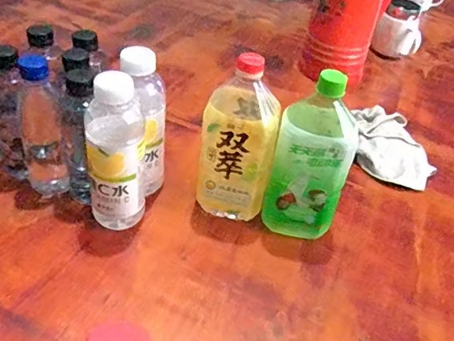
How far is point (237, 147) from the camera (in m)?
0.539
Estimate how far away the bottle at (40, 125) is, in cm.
58.4
